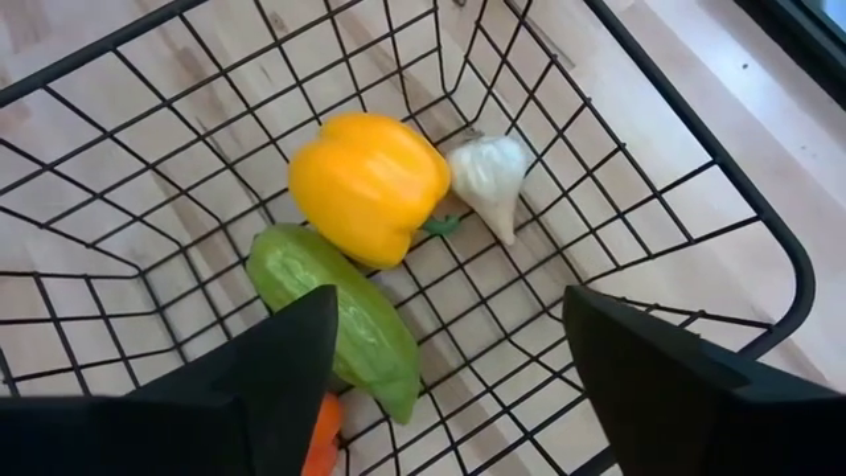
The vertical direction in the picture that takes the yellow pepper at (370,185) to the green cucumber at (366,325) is down.
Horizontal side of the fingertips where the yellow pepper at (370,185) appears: left
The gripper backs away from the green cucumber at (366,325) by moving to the right.
